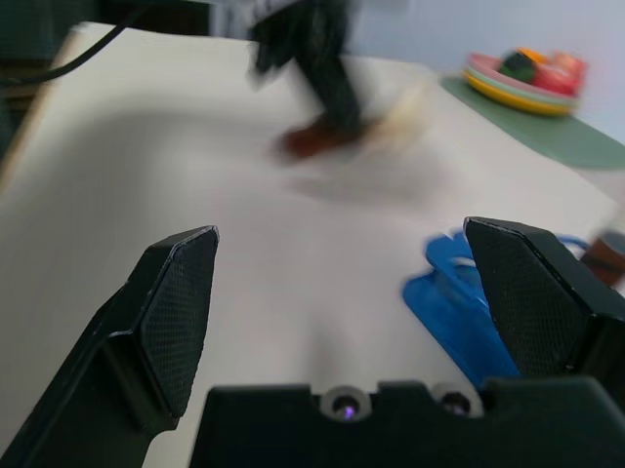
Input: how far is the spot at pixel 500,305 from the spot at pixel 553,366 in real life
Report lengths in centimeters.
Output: 2.0 cm
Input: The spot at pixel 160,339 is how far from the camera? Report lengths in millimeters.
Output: 66 mm
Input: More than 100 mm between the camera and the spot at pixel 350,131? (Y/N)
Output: Y
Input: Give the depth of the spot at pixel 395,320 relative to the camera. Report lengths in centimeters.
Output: 23.8 cm
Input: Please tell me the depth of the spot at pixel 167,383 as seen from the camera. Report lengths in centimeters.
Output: 6.8 cm
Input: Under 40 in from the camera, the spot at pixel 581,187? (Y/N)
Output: Y
